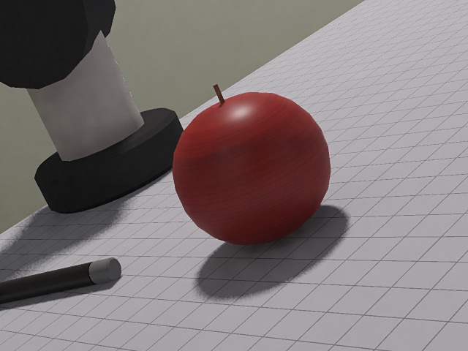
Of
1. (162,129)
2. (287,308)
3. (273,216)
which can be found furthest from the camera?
(162,129)

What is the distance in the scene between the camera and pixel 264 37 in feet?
10.74

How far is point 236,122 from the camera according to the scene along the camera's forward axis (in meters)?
0.45

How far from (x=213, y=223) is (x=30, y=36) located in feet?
0.90

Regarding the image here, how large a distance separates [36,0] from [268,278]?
0.32 meters

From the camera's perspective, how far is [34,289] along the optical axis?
0.55m

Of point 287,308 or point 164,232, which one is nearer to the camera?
point 287,308

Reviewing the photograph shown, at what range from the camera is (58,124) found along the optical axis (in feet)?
2.31

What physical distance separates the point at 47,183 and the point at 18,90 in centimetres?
292.5

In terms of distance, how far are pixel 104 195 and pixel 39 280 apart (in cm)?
15.0

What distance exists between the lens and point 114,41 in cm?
338.2

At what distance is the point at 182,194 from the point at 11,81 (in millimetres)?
262

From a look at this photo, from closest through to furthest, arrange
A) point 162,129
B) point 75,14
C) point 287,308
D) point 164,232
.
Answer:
point 287,308, point 164,232, point 75,14, point 162,129

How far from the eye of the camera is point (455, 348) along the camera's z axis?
320mm

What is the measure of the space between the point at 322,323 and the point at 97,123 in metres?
0.37

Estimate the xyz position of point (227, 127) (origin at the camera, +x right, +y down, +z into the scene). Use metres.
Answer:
(-0.003, -0.024, 0.450)

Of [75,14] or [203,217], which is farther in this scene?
[75,14]

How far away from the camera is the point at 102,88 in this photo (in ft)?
2.29

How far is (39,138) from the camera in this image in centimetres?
358.6

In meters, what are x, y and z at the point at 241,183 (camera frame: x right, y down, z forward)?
(0.004, 0.004, 0.443)

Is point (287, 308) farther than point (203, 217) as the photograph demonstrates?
No

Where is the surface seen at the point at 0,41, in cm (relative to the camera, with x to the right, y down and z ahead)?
(-17.0, -9.8, 66.5)

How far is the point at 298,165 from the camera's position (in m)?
0.45
